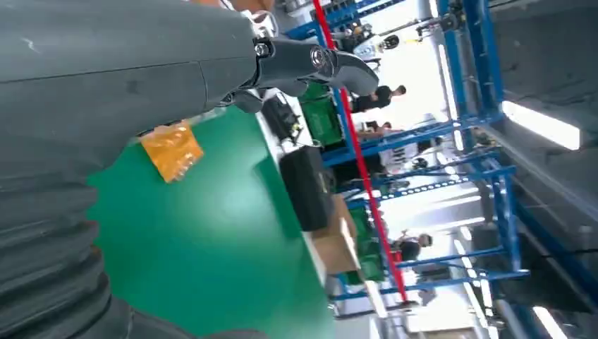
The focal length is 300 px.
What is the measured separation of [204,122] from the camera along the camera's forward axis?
0.61 meters

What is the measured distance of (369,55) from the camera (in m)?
3.55
